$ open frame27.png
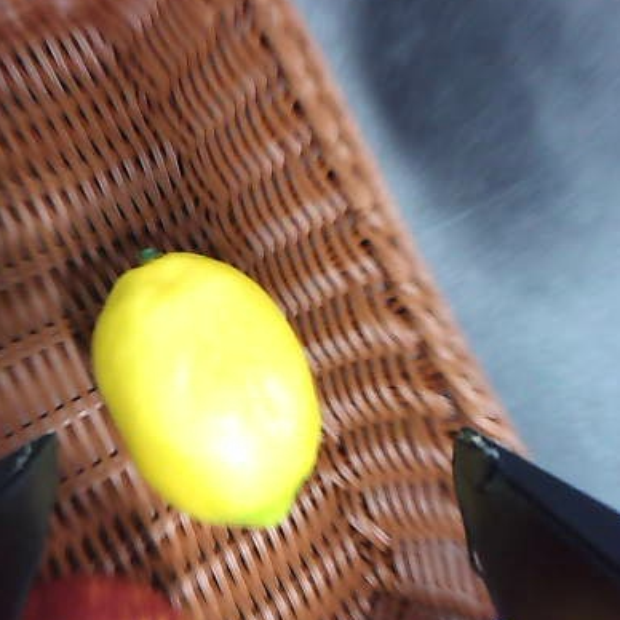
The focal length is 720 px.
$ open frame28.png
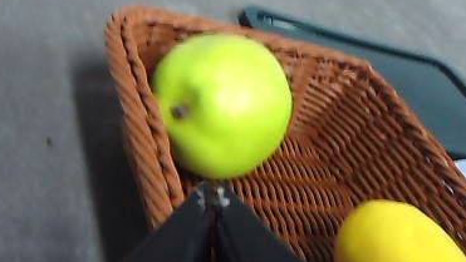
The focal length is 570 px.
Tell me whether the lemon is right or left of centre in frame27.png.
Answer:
Left.
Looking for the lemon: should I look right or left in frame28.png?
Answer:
Right.
